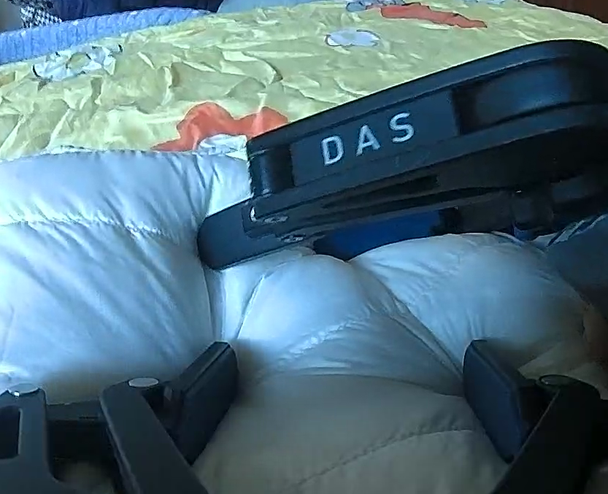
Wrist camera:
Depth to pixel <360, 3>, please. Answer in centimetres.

Roughly 66.7 cm.

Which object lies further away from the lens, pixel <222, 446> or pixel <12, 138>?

Pixel <12, 138>.

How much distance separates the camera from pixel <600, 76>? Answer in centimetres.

Roughly 8.5 cm.

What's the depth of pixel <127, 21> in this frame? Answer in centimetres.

Roughly 63.3 cm.

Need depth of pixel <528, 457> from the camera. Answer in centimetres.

Roughly 7.1 cm.

